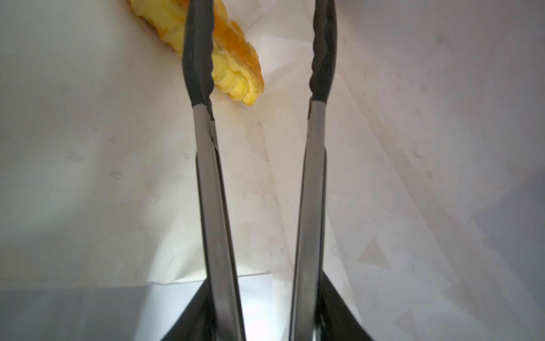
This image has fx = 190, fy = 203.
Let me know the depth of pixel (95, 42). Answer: About 14.2 centimeters
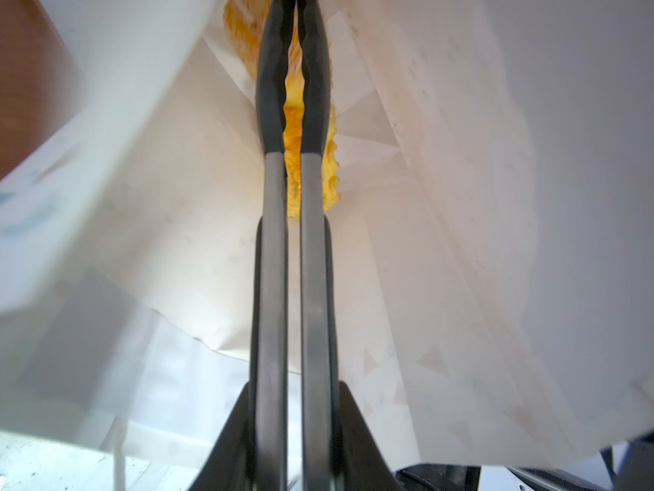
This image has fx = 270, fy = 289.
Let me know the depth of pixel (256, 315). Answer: About 7.7 centimeters
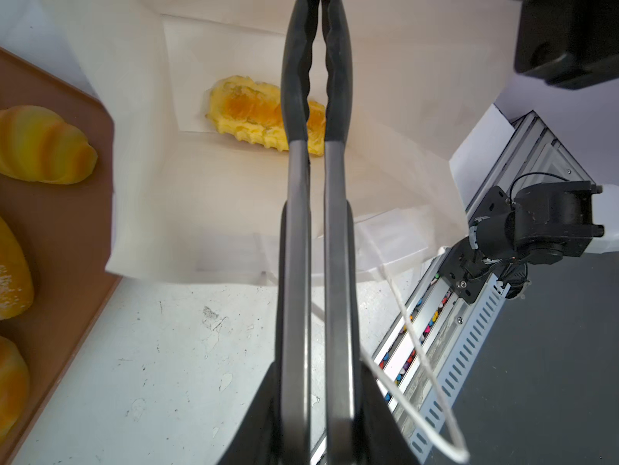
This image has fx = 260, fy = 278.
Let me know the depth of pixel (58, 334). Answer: About 26.5 centimeters
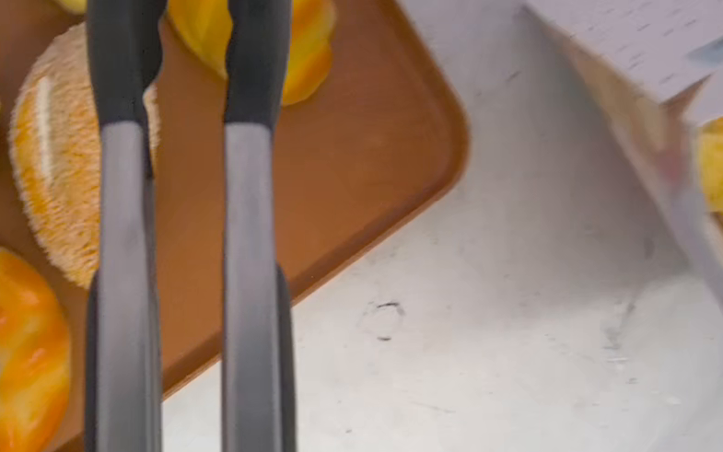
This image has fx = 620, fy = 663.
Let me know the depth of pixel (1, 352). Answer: About 23.6 centimeters
